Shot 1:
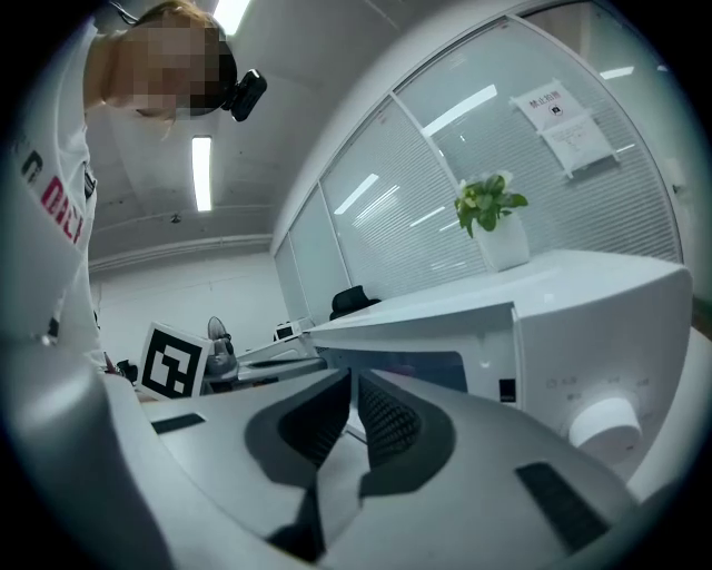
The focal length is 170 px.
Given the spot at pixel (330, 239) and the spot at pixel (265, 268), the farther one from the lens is the spot at pixel (265, 268).
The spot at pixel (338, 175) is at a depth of 1.34m.
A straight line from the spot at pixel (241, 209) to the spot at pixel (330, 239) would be 2.26m long.
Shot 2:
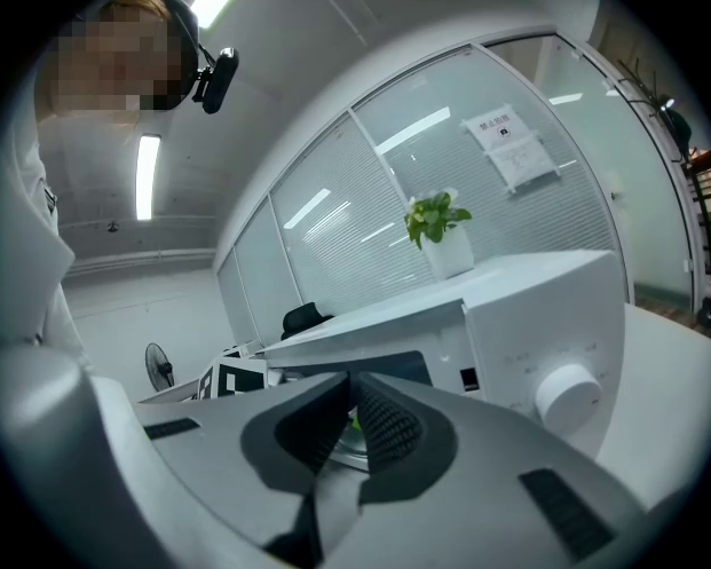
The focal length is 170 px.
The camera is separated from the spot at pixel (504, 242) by 0.67m.
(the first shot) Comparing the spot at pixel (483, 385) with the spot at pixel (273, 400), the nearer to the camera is the spot at pixel (273, 400).
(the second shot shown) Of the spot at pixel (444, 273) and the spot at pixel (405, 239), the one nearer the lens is the spot at pixel (444, 273).
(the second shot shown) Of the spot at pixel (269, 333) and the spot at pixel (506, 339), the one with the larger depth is the spot at pixel (269, 333).
